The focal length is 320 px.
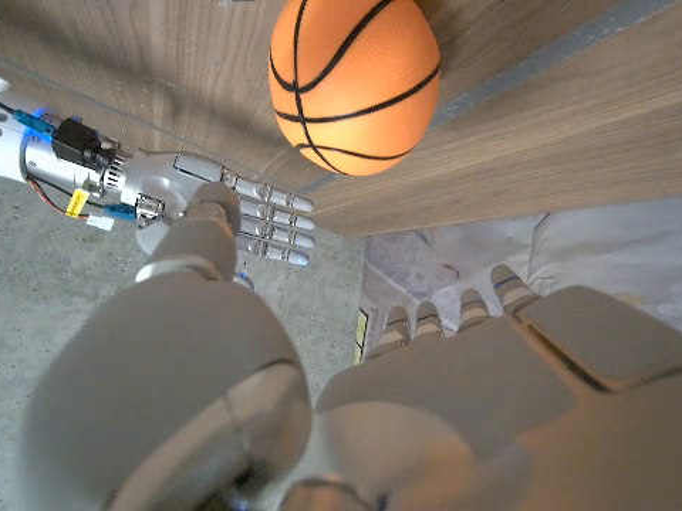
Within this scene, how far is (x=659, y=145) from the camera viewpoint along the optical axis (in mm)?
265

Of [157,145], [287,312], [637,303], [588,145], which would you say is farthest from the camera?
[287,312]

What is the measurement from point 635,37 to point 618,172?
174mm

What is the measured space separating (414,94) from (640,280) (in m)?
0.357

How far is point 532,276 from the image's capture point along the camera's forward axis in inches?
17.82

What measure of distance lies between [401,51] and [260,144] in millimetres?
380

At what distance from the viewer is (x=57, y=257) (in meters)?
0.677

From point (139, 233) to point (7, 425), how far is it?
22.33 inches

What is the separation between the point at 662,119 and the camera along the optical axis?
23.9 cm

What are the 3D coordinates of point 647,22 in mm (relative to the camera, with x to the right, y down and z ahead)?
(188, -132, 179)

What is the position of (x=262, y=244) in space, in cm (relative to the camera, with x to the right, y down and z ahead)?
(-9.1, -1.1, 38.6)

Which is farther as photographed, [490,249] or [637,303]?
[490,249]

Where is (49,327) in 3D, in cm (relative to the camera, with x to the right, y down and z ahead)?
(-55.4, 12.8, 66.5)

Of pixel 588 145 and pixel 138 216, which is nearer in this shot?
pixel 588 145

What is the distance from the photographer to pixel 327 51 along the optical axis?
0.557 ft

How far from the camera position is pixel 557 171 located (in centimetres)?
34.6

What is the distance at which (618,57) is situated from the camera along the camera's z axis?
20.4 centimetres

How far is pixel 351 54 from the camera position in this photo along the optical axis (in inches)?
6.60

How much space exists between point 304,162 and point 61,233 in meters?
0.520

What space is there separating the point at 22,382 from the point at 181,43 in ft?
2.178

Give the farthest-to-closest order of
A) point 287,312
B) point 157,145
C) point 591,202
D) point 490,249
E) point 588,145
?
1. point 287,312
2. point 157,145
3. point 490,249
4. point 591,202
5. point 588,145

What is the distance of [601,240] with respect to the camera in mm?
379

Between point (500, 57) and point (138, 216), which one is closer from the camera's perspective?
point (500, 57)
